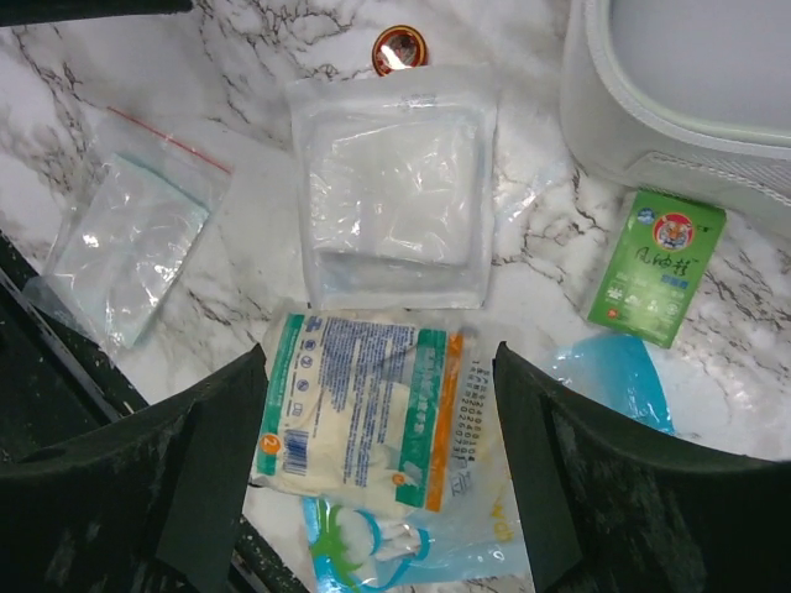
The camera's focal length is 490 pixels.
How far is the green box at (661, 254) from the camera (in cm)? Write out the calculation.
True size ≈ 5.7 cm
Opposite edges: (629, 333), (684, 200)
Size in pixels = √((684 − 629)² + (333 − 200)²) = 144 px
Depth = focal length × true size / size in pixels = 490 × 5.7 / 144 = 19.4 cm
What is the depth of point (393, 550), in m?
0.223
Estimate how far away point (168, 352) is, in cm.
26.8
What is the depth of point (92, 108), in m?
0.270
